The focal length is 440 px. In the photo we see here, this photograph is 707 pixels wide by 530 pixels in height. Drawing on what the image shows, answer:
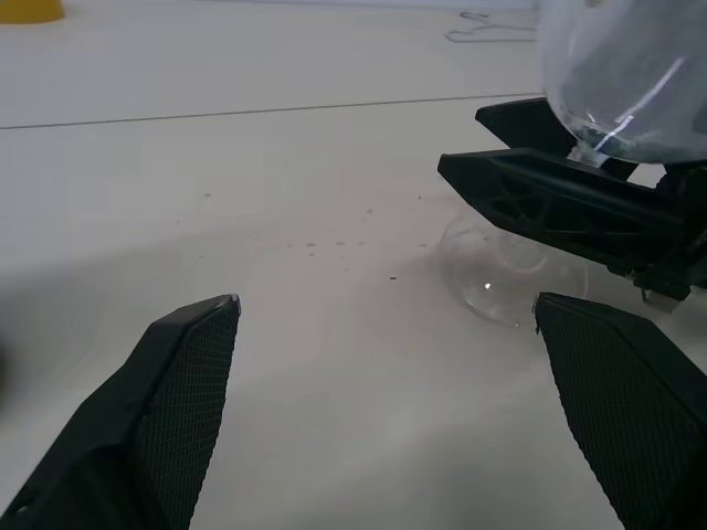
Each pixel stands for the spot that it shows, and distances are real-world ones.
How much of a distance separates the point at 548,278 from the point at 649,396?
148 mm

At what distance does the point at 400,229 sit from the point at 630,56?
0.431ft

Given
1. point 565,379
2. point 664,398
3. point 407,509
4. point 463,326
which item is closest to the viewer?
point 664,398

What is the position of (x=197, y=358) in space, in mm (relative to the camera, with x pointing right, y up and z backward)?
(-28, -16, -77)

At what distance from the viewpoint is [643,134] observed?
117 mm

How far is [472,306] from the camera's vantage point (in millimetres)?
192

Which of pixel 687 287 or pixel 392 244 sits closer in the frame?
pixel 687 287

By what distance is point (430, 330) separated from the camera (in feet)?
0.59

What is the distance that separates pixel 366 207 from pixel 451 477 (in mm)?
150

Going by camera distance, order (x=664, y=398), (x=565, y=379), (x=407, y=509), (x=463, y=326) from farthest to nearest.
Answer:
(x=463, y=326) > (x=407, y=509) > (x=565, y=379) > (x=664, y=398)

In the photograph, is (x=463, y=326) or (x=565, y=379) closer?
(x=565, y=379)

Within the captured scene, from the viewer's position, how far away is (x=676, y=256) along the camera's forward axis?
0.425 feet

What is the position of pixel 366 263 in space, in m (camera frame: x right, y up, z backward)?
(0.006, 0.002, -0.206)

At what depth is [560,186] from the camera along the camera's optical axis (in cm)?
12.7

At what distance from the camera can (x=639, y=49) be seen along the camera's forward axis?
109 mm

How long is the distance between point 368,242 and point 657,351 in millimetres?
157

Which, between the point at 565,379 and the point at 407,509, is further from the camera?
the point at 407,509

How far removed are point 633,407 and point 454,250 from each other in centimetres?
15.2

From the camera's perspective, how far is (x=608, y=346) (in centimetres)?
7.6

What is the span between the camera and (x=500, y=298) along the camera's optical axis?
195 mm

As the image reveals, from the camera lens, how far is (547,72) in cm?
12.5

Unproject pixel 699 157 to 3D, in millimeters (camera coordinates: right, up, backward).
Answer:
(95, 30, -117)

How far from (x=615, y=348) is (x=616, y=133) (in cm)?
7.4
